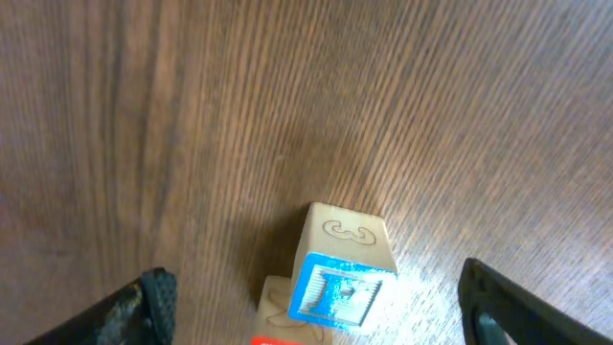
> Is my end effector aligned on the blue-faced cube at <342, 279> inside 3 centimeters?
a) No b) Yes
b
